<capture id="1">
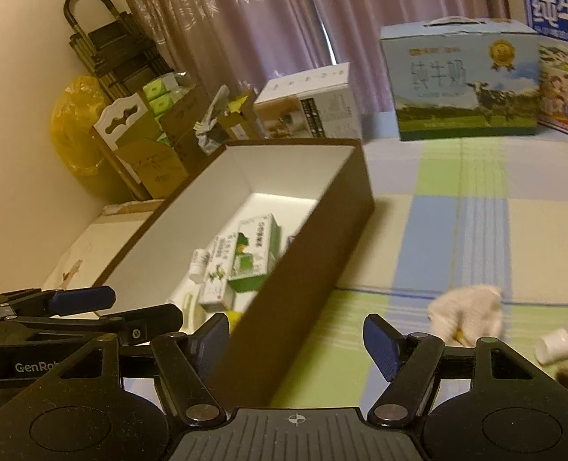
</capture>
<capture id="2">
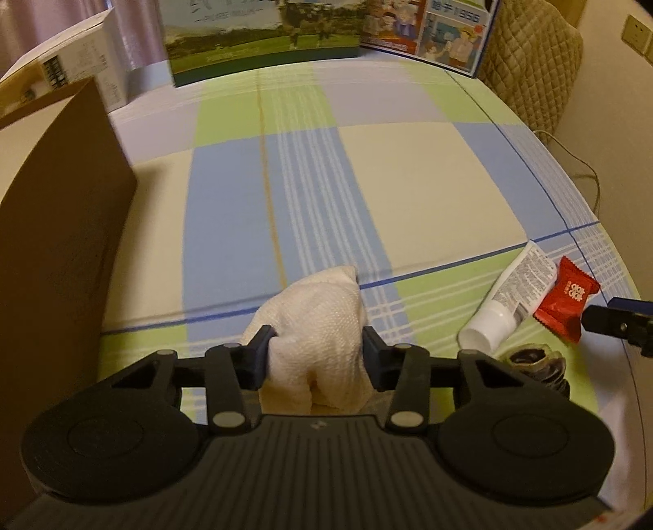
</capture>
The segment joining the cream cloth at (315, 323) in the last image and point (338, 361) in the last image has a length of 18 millimetres.
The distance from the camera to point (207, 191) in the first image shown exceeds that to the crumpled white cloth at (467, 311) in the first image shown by 257 millimetres.
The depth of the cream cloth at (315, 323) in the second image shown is 119 millimetres.
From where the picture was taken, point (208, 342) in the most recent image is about 175 millimetres away.
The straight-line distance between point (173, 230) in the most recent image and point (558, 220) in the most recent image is 363 millimetres.
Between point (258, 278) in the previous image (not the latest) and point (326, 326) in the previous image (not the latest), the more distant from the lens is point (258, 278) in the previous image (not the latest).
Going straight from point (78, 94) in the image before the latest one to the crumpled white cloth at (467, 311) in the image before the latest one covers 1636 millimetres.
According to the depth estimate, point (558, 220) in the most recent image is 244 millimetres from the camera.
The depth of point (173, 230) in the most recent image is 214 millimetres.
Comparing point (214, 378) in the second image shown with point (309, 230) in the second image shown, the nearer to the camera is point (214, 378) in the second image shown.
